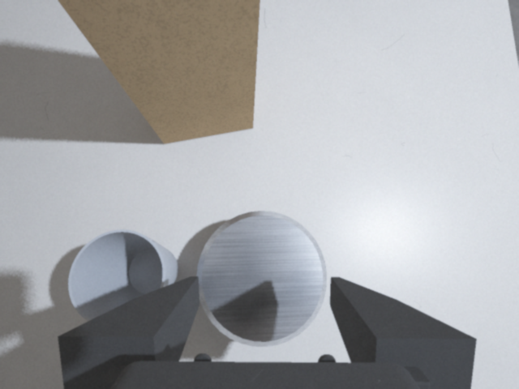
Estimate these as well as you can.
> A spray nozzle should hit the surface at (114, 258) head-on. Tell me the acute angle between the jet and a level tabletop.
about 8°
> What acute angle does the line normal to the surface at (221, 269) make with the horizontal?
about 90°
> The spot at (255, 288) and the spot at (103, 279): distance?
about 3.8 inches
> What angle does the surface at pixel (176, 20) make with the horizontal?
about 90°
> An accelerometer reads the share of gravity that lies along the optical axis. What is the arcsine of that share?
about 77°
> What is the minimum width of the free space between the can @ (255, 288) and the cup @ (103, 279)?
about 0.6 inches
